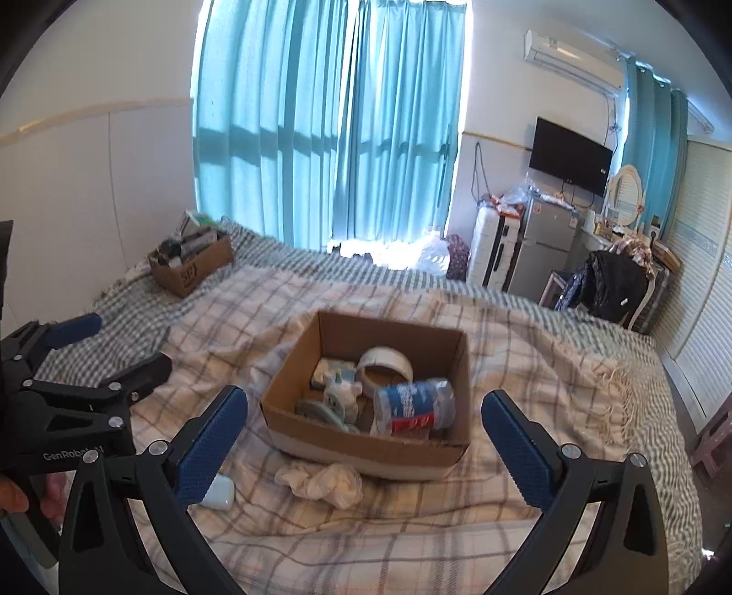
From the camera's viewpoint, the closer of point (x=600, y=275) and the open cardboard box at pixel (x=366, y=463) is the open cardboard box at pixel (x=366, y=463).
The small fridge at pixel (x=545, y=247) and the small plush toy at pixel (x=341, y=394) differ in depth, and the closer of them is the small plush toy.
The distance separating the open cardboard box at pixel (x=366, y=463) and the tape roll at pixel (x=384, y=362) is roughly 0.136 meters.
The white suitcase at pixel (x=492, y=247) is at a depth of 1.771 meters.
